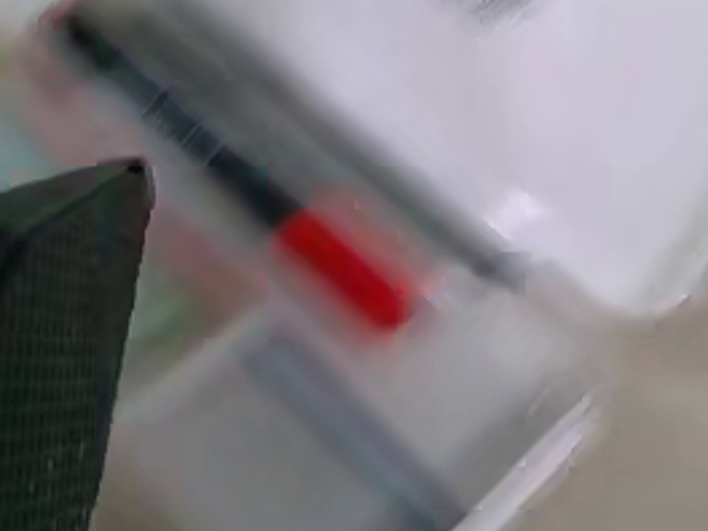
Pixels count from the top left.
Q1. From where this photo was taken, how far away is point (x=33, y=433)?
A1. The camera is separated from point (x=33, y=433) by 0.076m.

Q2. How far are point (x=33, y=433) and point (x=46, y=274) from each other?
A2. Point (x=33, y=433) and point (x=46, y=274) sit about 0.011m from each other.

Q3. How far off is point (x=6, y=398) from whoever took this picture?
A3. The picture puts point (x=6, y=398) at a depth of 0.072m.

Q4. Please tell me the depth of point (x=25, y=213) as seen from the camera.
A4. Point (x=25, y=213) sits 0.082m from the camera.

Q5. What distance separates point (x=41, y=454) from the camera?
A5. Judging by eye, point (x=41, y=454) is 0.078m from the camera.

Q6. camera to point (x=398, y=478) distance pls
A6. The range from the camera to point (x=398, y=478) is 0.210m.

